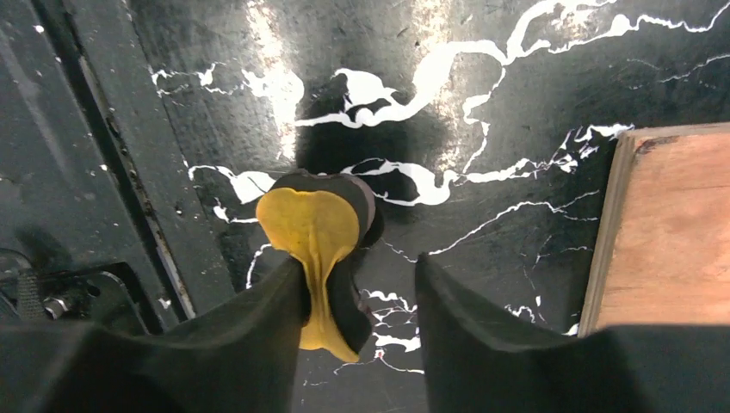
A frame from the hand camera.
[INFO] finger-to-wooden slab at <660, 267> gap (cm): 14.1
